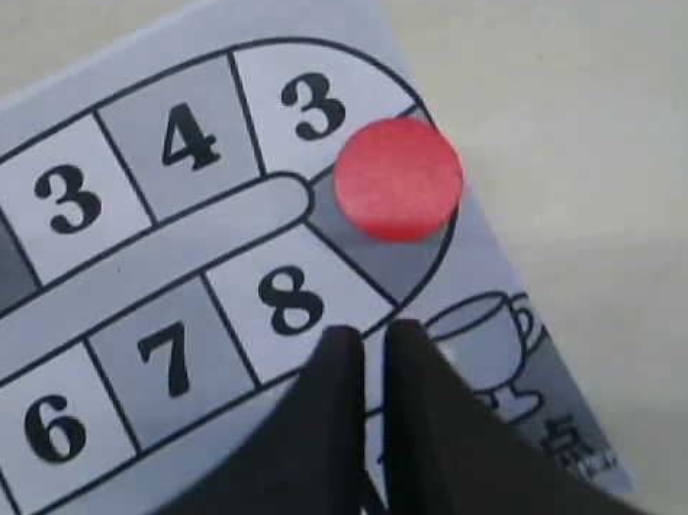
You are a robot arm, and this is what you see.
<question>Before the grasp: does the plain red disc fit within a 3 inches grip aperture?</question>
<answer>Yes</answer>
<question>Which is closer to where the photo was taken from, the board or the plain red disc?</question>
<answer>The plain red disc</answer>
